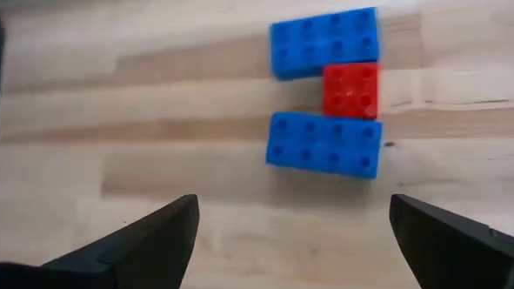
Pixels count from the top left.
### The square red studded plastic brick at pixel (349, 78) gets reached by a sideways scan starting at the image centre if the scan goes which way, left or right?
Right

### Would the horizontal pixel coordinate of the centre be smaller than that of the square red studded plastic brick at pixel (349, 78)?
Yes

